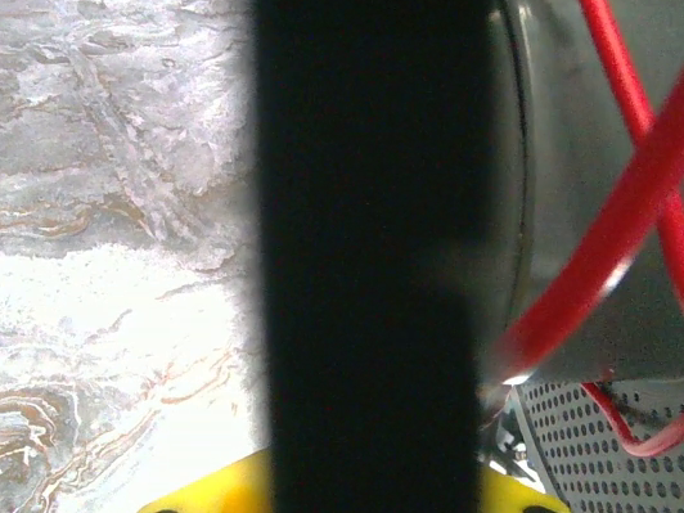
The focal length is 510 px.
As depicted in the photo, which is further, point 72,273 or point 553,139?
point 72,273

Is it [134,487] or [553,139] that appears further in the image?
[134,487]

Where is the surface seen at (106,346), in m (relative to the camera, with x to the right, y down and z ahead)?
(-0.153, 0.058, 0.324)

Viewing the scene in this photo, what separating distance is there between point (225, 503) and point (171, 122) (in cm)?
43.1

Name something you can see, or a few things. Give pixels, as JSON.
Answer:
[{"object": "thin red cable", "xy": [643, 176]}]

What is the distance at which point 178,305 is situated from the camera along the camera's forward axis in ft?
1.204

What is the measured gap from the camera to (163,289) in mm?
366

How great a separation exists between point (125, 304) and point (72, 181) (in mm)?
102

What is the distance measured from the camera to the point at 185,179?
42.7 centimetres

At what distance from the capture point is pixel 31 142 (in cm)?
36.3

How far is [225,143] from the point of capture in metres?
0.473

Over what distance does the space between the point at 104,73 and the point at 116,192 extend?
0.401ft

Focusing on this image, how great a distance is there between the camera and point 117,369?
32.1 centimetres

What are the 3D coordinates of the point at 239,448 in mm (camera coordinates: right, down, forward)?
(-70, 131, 341)

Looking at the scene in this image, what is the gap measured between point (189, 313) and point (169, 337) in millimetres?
25

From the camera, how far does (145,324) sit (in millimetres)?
346

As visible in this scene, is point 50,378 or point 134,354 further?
point 134,354

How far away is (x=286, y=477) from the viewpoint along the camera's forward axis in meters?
0.070
